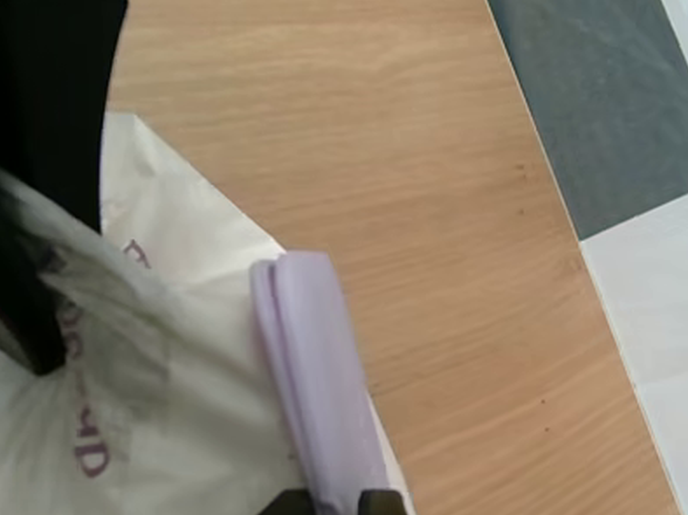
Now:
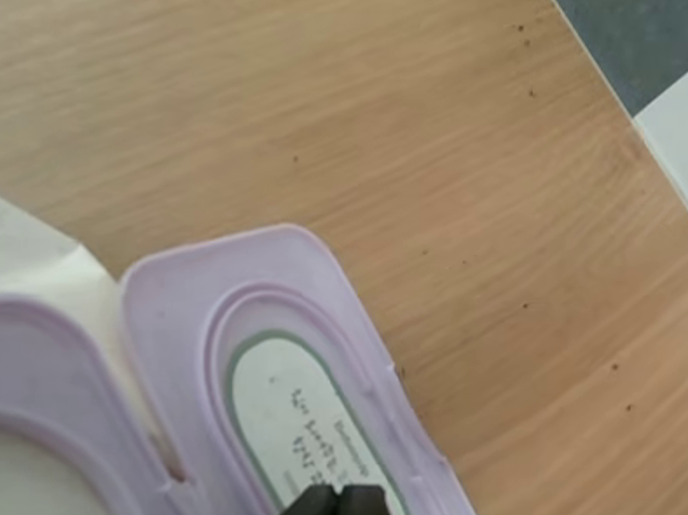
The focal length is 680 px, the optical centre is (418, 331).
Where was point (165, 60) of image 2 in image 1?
[305, 140]
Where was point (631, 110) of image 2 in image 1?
[579, 237]
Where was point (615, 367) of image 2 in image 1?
[543, 401]
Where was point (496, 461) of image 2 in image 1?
[463, 444]
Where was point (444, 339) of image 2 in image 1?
[444, 360]
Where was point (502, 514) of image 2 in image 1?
[461, 478]
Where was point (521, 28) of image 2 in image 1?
[522, 167]
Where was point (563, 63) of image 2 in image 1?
[544, 198]
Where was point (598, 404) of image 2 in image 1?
[529, 422]
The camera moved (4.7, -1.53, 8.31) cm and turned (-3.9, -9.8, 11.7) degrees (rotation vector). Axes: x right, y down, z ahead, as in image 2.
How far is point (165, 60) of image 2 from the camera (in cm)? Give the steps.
Match in image 1: (305, 140)
Lens distortion: small
With the camera's turn undone = (305, 140) rotated by (3.9, 9.8, -11.7) degrees = (379, 109)
Parallax in x = 379 - 165 = 214 px
Pixels from centre = 379 - 418 = -39 px
Depth = (focal length × move right - pixels from centre × move ahead) / parallax = (680 × 4.7 - (-39) × 8.31) / 214 = (3196 - (-324.09)) / 214 = 3520.09 / 214 = 16.4 cm
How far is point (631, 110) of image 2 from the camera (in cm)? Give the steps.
Match in image 1: (579, 237)
Lens distortion: small
With the camera's turn undone = (579, 237) rotated by (3.9, 9.8, -11.7) degrees = (681, 137)
Parallax in x = 681 - 631 = 50 px
Pixels from centre = 681 - 418 = 263 px
Depth = (focal length × move right - pixels from centre × move ahead) / parallax = (680 × 4.7 - 263 × 8.31) / 50 = (3196 - 2185.53) / 50 = 1010.47 / 50 = 20.2 cm
